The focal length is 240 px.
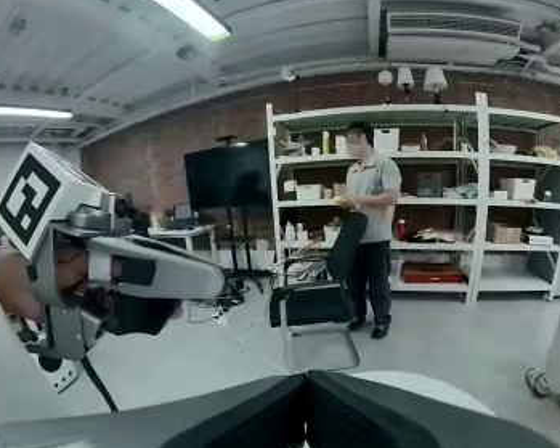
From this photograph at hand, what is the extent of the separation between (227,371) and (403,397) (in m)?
1.999

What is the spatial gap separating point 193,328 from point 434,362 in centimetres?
228.0

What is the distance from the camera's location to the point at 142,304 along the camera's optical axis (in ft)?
0.628

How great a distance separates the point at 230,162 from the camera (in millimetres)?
3261

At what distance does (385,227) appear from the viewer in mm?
1864

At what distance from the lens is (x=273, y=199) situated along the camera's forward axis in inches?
115.96

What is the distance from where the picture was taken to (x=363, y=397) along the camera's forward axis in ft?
0.225

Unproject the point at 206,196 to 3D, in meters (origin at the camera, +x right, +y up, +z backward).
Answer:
(-1.036, 0.390, -3.421)

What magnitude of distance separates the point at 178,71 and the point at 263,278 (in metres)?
3.386

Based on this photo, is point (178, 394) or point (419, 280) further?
point (419, 280)

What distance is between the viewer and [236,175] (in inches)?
127.90

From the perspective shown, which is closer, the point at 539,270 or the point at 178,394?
the point at 178,394

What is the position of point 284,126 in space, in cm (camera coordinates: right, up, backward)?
(4.6, 127.7, -311.7)

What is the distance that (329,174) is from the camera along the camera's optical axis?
10.498ft

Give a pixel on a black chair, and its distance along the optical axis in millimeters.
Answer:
[315, 302], 1529 millimeters

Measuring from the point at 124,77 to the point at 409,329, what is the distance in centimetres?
508.2

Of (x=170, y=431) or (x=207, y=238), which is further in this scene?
(x=207, y=238)

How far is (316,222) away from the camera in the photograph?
10.439ft
